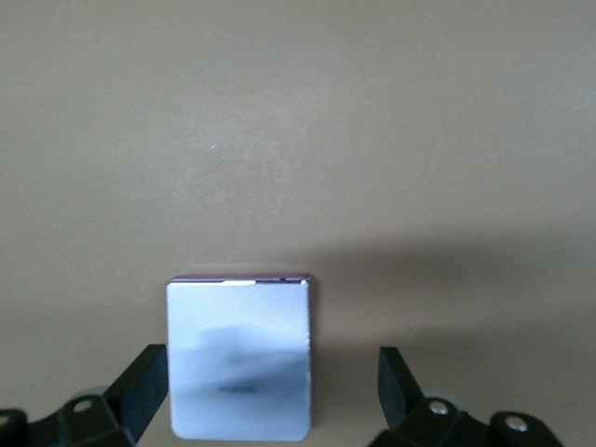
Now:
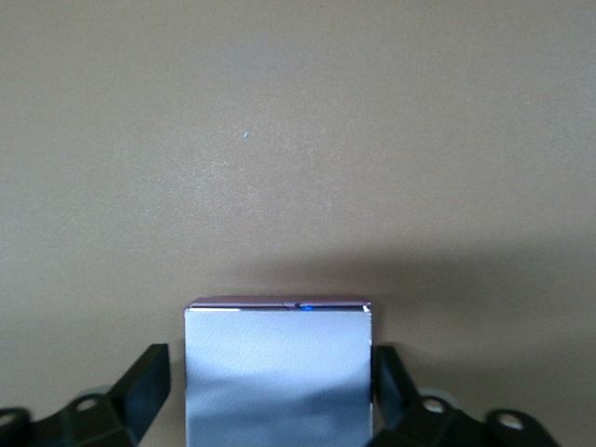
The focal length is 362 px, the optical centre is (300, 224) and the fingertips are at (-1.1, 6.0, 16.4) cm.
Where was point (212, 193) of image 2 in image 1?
[189, 193]
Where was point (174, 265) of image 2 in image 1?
[159, 251]
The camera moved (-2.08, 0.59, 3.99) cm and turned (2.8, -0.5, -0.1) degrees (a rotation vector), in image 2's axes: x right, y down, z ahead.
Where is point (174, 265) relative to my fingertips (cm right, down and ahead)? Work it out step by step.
Match in image 1: (159, 251)
Lens distortion: small
Without the rotation = (159, 251) rotated by (-2.8, 0.5, 0.1) degrees = (162, 269)
Parallax in x = 162 - 174 = -12 px
Pixels from centre = 162 - 300 = -138 px
Depth = (focal length · move right - pixels from centre · move ahead) / parallax = (362 · (-2.08) - (-138) · 3.99) / (-12) = (-752.96 - (-550.62)) / (-12) = -202.34 / (-12) = 16.9 cm
Right of the camera = (x - centre x) · depth / focal length = (174 - 300) · 16.9 / 362 = -5.9 cm
Down from the camera = (y - centre y) · depth / focal length = (265 - 224) · 16.9 / 362 = 1.9 cm
From the fingertips = (right, down, depth) - fingertips = (-5.9, 1.9, 16.9) - (-1.1, 6.0, 16.4) = (-4.8, -4.1, 0.5) cm
Between the fingers? no
